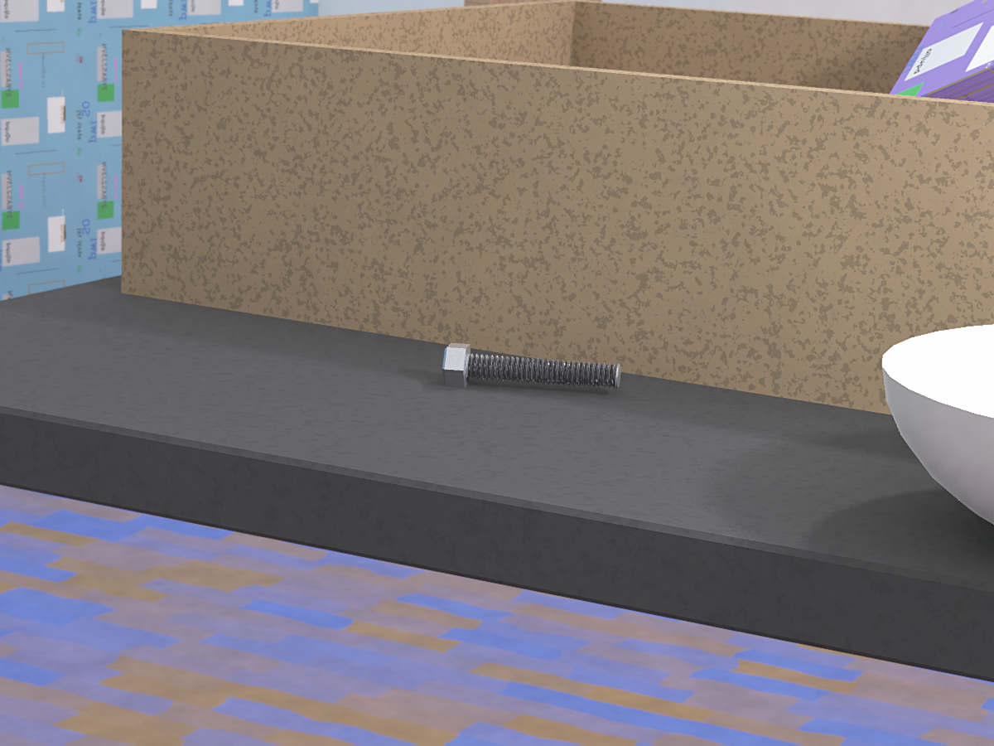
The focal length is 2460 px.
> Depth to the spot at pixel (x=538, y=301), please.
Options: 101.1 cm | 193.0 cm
101.1 cm
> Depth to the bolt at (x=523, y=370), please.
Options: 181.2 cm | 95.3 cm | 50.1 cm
95.3 cm
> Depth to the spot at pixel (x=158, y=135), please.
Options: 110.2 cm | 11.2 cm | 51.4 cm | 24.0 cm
110.2 cm
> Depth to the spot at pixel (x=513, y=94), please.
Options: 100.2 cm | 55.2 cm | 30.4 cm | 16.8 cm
100.2 cm
